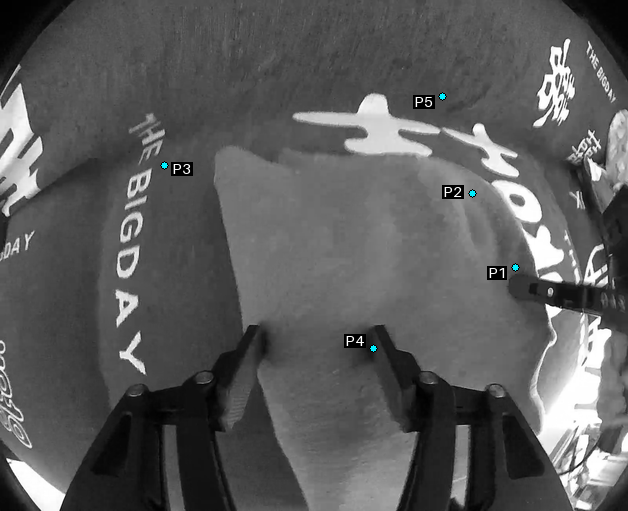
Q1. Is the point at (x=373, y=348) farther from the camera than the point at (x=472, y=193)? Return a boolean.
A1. False

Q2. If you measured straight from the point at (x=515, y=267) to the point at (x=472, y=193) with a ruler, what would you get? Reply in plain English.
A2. Straight-line distance, the point at (x=515, y=267) to the point at (x=472, y=193): 7.2 cm.

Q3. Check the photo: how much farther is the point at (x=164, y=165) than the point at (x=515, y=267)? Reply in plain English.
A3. Behind the point at (x=515, y=267), at a greater camera distance, sits the point at (x=164, y=165), by 4.8 cm.

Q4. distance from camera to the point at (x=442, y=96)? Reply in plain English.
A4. The point at (x=442, y=96) lies at roughly 21.4 cm from the camera.

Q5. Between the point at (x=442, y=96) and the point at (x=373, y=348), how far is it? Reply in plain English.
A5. Between the point at (x=373, y=348) and the point at (x=442, y=96), the distance is 29.7 cm.

